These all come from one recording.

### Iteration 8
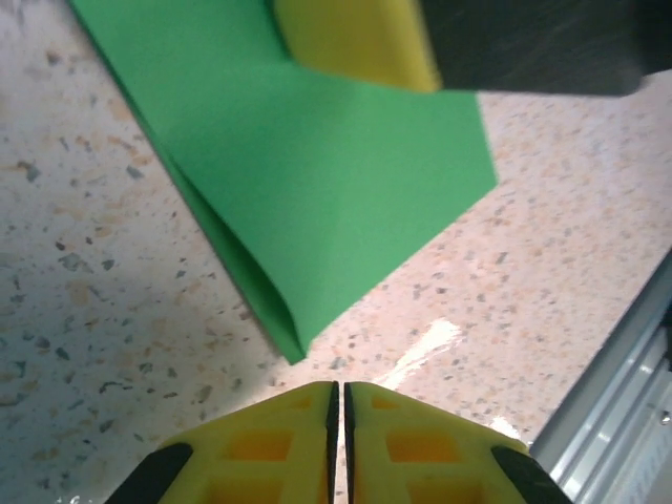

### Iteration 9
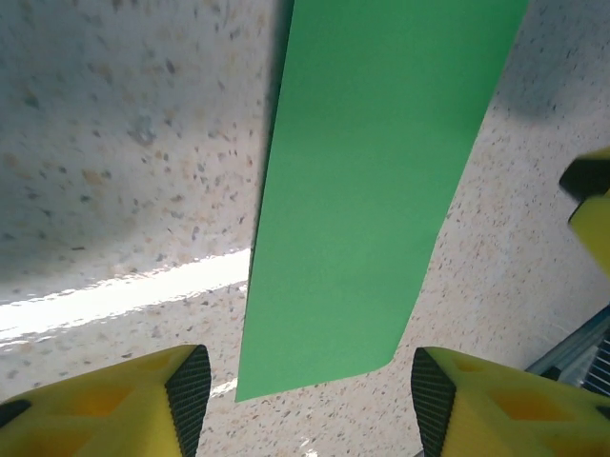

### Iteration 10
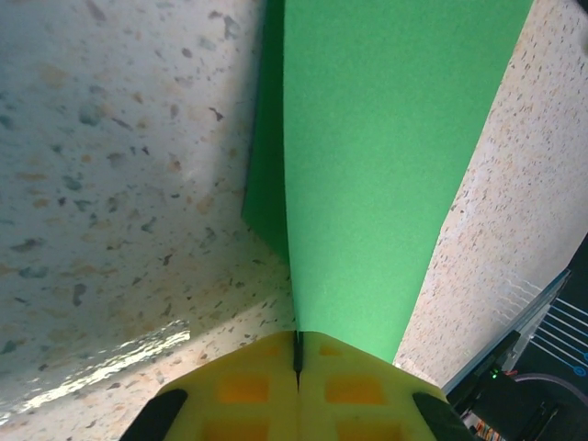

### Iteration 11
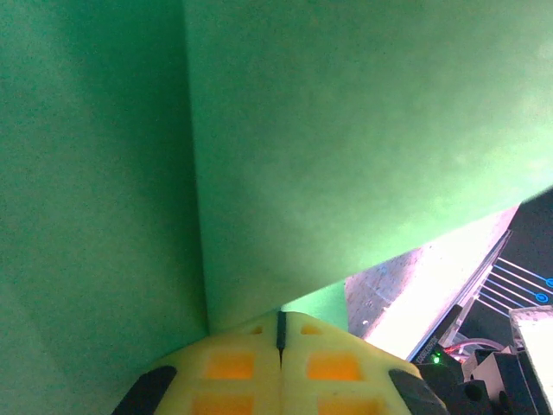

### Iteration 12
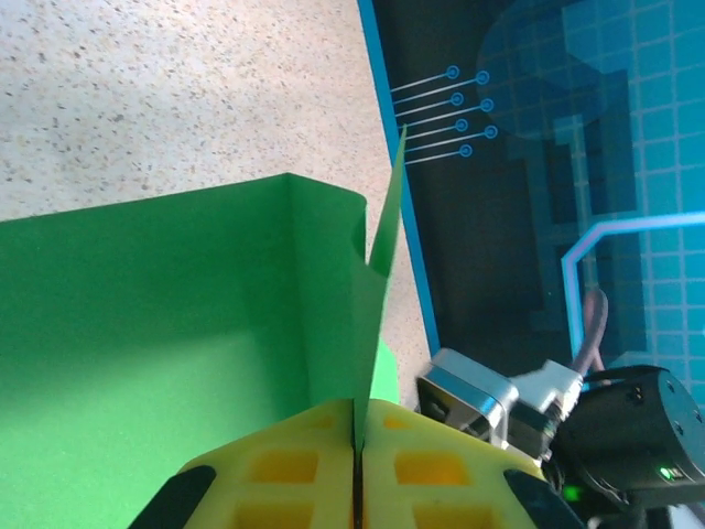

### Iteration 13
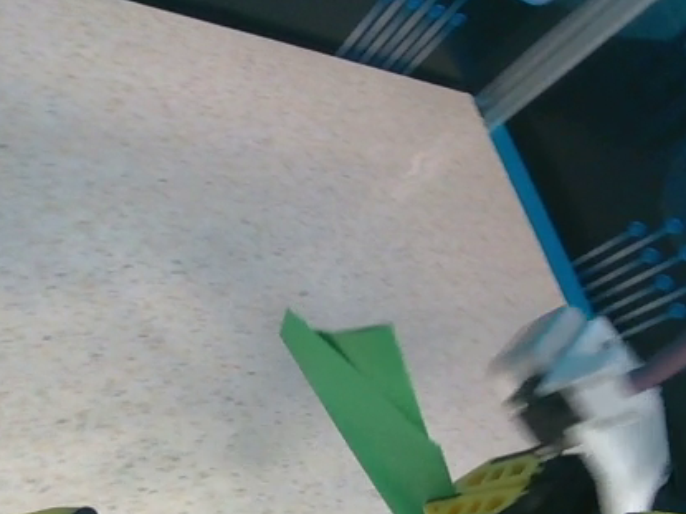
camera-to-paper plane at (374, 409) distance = 12 inches.
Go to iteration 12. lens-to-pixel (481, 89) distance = 24 inches.
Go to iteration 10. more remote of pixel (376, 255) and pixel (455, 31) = Pixel (376, 255).
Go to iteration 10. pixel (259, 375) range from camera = 3 inches.
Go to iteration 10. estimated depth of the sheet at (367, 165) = 4 inches.
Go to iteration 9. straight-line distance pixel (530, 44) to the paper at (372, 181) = 5 inches.
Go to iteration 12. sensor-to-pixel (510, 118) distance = 23 inches.
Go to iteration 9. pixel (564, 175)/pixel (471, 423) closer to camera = Pixel (471, 423).
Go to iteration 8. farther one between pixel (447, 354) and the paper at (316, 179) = Pixel (447, 354).
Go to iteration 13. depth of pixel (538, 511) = 9 inches.
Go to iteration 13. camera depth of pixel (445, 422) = 22 inches.
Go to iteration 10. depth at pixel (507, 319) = 16 inches.
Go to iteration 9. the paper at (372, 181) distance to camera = 7 inches.
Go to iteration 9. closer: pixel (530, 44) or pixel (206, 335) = Pixel (206, 335).
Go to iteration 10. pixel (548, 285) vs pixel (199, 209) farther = Pixel (548, 285).
